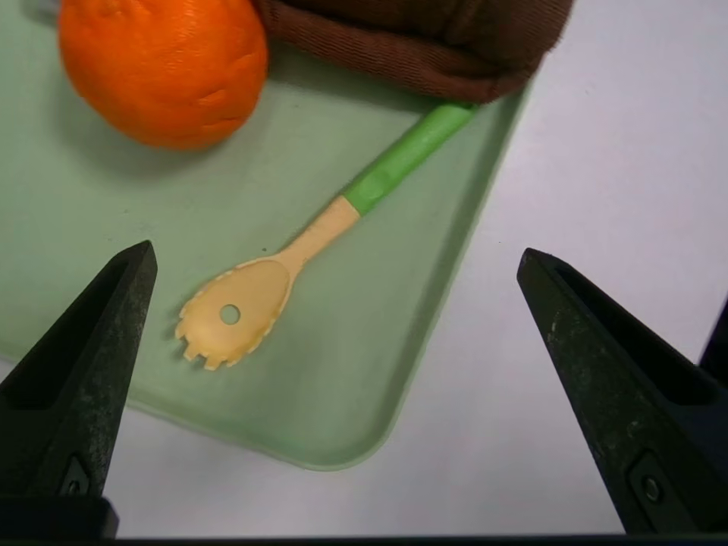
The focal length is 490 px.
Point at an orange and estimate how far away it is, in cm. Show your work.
Position in the image: (164, 58)
Opposite edges: (67, 74), (265, 74)
Apparent span = 265 − 67 = 198 px
Real span ≈ 7.0 cm
Distance = focal length × real span ÷ apparent span = 490 × 7.0 ÷ 198 = 17.3 cm
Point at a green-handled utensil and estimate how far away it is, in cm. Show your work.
Position in the image: (249, 290)
Opposite edges: (187, 359), (441, 105)
Apparent span = √((441 − 187)² + (359 − 105)²) = 359 px
Real span ≈ 16.5 cm
Distance = focal length × real span ÷ apparent span = 490 × 16.5 ÷ 359 = 22.5 cm
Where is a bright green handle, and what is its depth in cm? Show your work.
Position in the image: (447, 118)
Opposite edges: (352, 204), (461, 104)
Apparent span = √((461 − 352)² + (204 − 104)²) = 148 px
Real span ≈ 6.7 cm
Distance = focal length × real span ÷ apparent span = 490 × 6.7 ÷ 148 = 22.2 cm
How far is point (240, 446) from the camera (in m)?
0.242
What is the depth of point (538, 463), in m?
0.246
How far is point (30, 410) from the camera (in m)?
0.073
